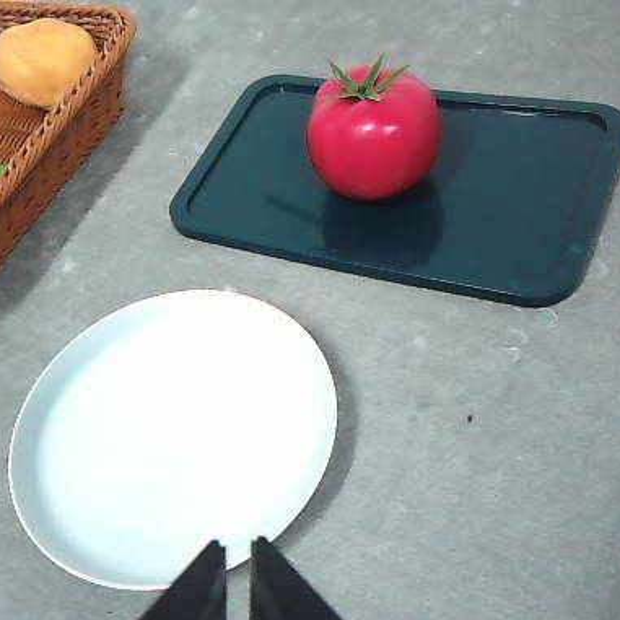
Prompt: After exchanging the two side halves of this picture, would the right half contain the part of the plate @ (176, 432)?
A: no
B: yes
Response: B

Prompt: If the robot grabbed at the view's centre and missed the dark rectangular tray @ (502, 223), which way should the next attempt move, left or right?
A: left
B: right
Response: B

